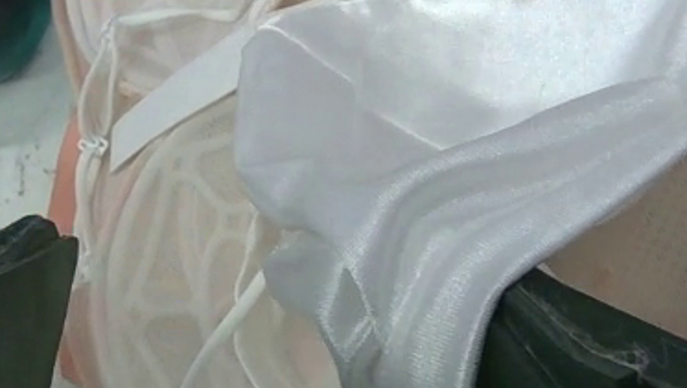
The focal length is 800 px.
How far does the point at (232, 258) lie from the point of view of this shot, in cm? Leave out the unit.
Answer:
28.9
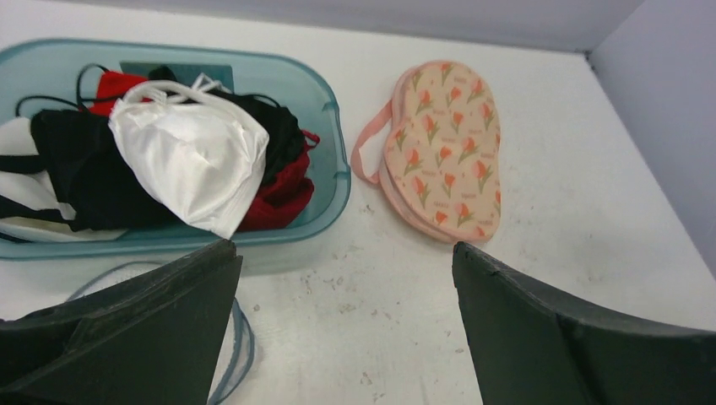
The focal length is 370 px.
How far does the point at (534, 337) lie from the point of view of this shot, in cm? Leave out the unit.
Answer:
7.9
